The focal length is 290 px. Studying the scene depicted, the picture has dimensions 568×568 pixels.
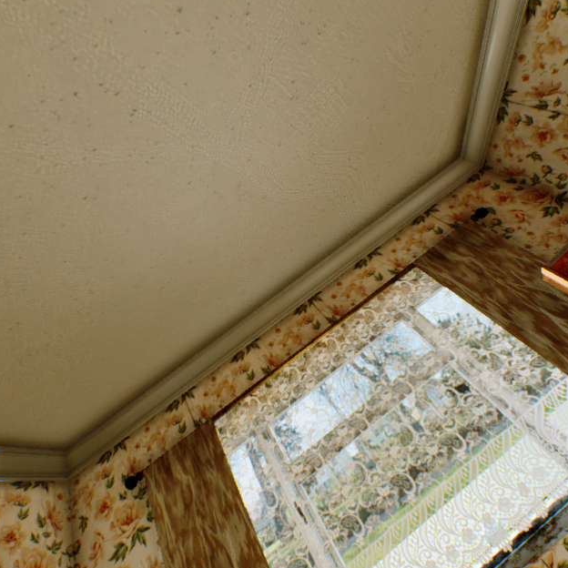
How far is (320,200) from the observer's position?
104 inches

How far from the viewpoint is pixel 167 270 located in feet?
7.35

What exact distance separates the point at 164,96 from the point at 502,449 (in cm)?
7275

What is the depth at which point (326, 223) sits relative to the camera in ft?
9.41

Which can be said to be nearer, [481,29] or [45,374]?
[45,374]

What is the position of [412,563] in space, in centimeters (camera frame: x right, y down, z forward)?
(1155, 2509, 2630)

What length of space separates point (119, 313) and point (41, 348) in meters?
0.55

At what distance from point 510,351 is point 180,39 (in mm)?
70172

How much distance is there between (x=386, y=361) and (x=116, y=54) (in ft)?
233

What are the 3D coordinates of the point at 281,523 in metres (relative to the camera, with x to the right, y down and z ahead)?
(-0.46, 49.09, 59.78)

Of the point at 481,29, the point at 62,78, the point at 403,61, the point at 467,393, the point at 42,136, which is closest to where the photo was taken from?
the point at 62,78

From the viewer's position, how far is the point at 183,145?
1748 mm

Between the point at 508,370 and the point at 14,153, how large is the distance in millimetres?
70861

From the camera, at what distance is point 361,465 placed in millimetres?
61745

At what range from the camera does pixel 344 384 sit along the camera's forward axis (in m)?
67.5

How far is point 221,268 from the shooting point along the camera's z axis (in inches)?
98.9

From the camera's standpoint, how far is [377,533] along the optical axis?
56.5 metres

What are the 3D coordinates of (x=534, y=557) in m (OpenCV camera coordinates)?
(1.47, 1.60, 1.72)

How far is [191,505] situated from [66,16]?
309cm

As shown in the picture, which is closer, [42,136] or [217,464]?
[42,136]

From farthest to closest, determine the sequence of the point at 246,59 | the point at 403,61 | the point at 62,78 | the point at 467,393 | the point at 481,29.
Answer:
the point at 467,393
the point at 481,29
the point at 403,61
the point at 246,59
the point at 62,78

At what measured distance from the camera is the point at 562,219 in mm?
2717

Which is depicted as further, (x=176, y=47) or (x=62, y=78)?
(x=176, y=47)
